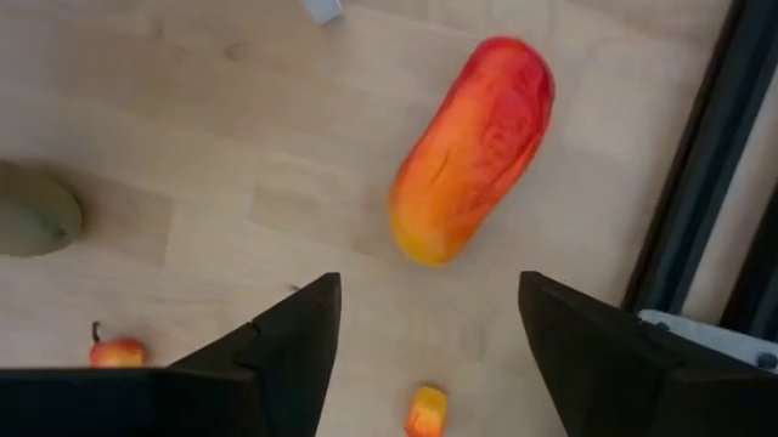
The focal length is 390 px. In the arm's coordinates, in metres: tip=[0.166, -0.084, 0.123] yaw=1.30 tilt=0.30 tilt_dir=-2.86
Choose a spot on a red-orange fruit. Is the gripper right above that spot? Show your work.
Red-orange fruit: pixel (472, 148)
Spot straight below the gripper: (441, 239)
Offset right in the image ≈ 0.015 m
Offset up in the image ≈ 0.045 m
Image right, in the arm's axes = (cos(yaw), sin(yaw)) = (cos(1.30), sin(1.30)) = (0.267, 0.964)
Image up, in the arm's axes = (-sin(yaw), cos(yaw)) = (-0.964, 0.267)
Move = offset right * image right + offset up * image up = 0.015 * (0.267, 0.964) + 0.045 * (-0.964, 0.267) = (-0.039, 0.026) m
Goal = tip + move = (0.166, -0.084) + (-0.039, 0.026) = (0.127, -0.058) m
Length of the move = sqrt((-0.039)^2 + 0.026^2) = 0.047 m
Lined up (within 0.02 m)? 0.047 >= 0.02, so no
